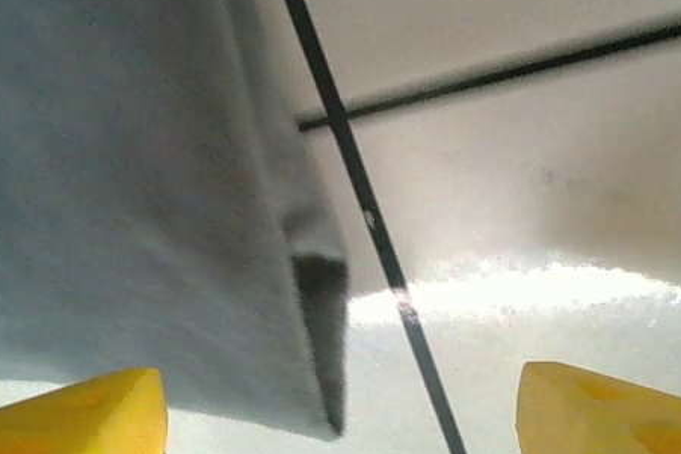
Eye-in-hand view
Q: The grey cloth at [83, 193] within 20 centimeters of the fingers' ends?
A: Yes.
